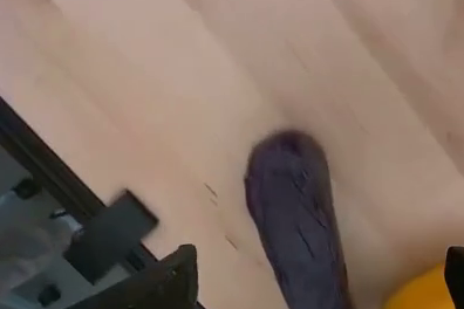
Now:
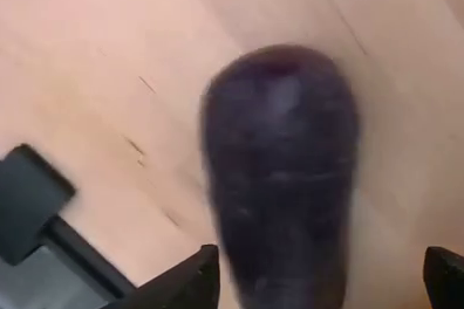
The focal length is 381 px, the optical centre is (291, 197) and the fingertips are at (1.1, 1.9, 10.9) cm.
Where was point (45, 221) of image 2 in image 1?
[130, 246]
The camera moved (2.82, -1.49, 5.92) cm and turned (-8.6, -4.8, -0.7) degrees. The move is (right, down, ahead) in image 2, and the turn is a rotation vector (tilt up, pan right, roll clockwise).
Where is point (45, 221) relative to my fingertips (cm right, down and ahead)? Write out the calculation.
In image 1: (130, 246)
Lens distortion: small
Without the rotation = (130, 246) rotated by (8.6, 4.8, 0.7) degrees = (167, 186)
Shift in x = 167 − 45 = 122 px
Pixels from centre = 167 − 291 = -124 px
Depth = (focal length × move right − pixels from centre × move ahead) / shift = (381 × 2.82 − (-124) × 5.92) / 122 = (1074.42 − (-734.08)) / 122 = 1808.5 / 122 = 14.8 cm
Right of the camera ≈ -9.7 cm
Down from the camera ≈ 1.0 cm
Offset = (right, down, depth) − fingertips = (-9.7, 1.0, 14.8) − (1.1, 1.9, 10.9) = (-10.8, -0.9, 3.9) cm
Would closing now pinch that exact spot? no
